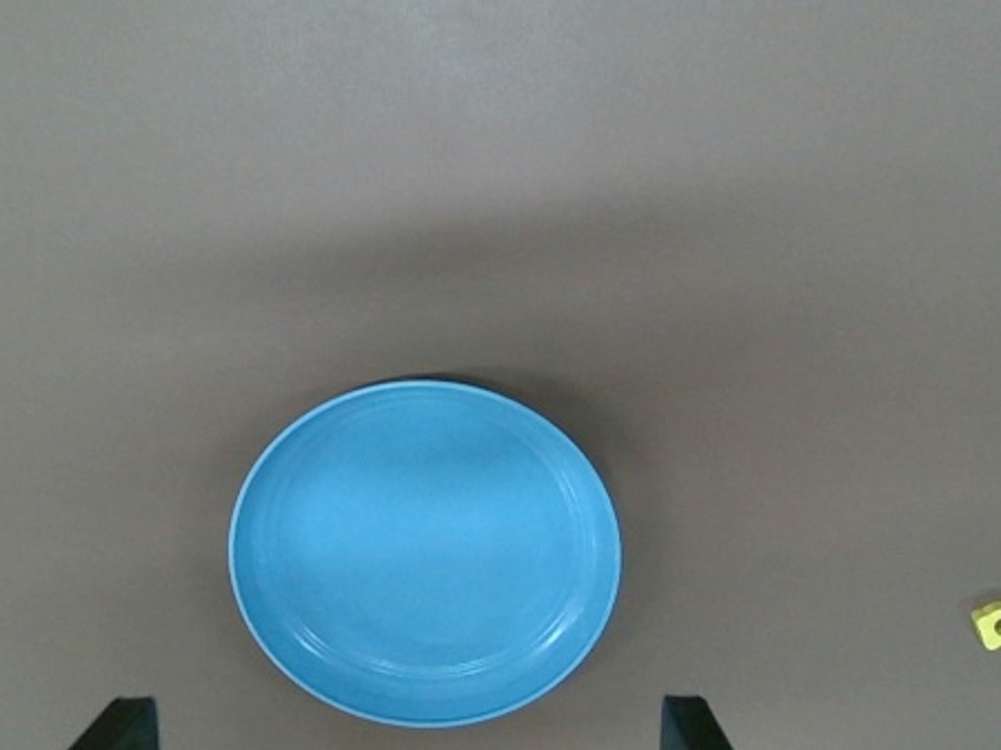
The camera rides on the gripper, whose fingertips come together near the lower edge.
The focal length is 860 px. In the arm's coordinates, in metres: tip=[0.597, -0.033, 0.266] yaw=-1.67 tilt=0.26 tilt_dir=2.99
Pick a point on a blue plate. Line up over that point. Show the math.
Blue plate: at (427, 549)
Spot straight below the gripper: (450, 327)
Gap right in the picture ≈ -0.014 m
Gap up in the picture ≈ -0.117 m
Picture right, in the arm's axes = (cos(yaw), sin(yaw)) = (cos(-1.67), sin(-1.67)) = (-0.099, -0.995)
Picture up, in the arm's axes = (-sin(yaw), cos(yaw)) = (0.995, -0.099)
Move = gap right * picture right + gap up * picture up = -0.014 * (-0.099, -0.995) + (-0.117) * (0.995, -0.099) = (-0.115, 0.026) m
Target = tip + move = (0.597, -0.033) + (-0.115, 0.026) = (0.482, -0.007) m
Distance to move = sqrt((-0.115)^2 + 0.026^2) = 0.118 m
Lined up already (within 0.02 m)? 0.118 >= 0.02, so no
